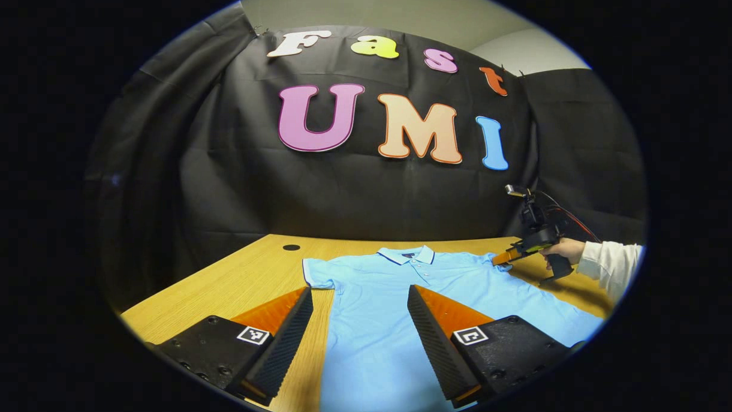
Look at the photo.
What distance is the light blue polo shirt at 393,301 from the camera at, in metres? Approximately 0.273 metres.
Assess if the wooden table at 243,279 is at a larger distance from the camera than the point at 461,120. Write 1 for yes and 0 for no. 0
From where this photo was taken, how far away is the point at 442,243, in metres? Approximately 0.667 metres.
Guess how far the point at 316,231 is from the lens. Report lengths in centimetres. It's 66.1 centimetres away.
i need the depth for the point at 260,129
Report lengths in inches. I'd say 23.0 inches.
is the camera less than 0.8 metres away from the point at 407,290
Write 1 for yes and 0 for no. 1
